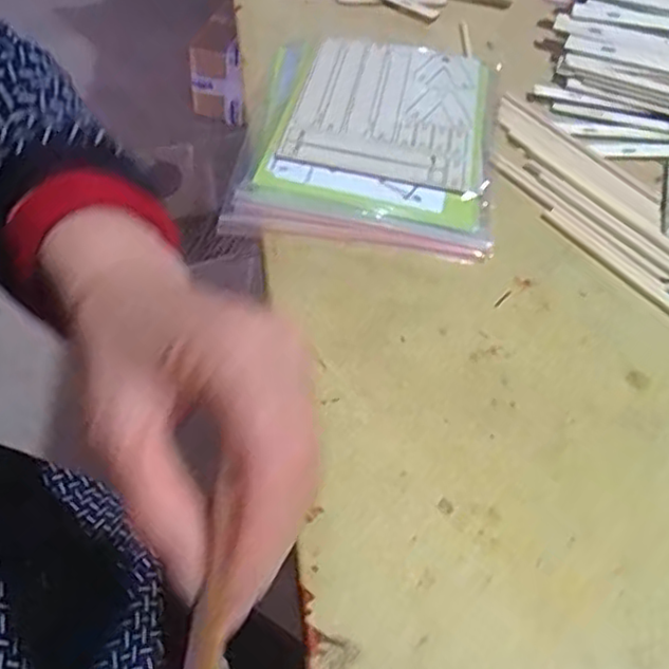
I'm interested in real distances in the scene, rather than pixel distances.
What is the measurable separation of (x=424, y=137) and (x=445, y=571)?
30.7 centimetres

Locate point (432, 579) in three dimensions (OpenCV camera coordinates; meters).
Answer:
(0.040, 0.101, 0.298)

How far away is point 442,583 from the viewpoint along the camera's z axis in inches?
11.71

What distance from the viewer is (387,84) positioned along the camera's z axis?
1.759 feet

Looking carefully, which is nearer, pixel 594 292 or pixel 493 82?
pixel 594 292

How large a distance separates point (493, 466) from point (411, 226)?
16.7 centimetres

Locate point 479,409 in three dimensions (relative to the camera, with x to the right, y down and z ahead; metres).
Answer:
(0.072, 0.037, 0.359)

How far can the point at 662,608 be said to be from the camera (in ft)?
0.98

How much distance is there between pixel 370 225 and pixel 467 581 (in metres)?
0.22

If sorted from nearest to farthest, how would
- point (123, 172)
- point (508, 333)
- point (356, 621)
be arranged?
point (356, 621) → point (123, 172) → point (508, 333)

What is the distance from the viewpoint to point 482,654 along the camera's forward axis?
28.0 centimetres

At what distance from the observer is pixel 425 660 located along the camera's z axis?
0.28 meters

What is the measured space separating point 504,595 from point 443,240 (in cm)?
21.5

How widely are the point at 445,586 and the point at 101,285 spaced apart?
18.1 cm

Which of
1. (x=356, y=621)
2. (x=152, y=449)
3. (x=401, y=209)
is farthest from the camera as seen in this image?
(x=401, y=209)

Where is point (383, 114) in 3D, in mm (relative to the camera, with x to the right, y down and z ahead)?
(35, -157, 508)

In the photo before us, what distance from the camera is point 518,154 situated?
19.87 inches

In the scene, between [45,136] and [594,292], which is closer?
[45,136]

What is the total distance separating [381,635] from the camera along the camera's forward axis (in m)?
0.28

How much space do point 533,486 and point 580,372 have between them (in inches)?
3.18

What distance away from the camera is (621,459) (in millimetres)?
348

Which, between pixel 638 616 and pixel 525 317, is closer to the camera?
pixel 638 616

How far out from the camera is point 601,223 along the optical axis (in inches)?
18.16
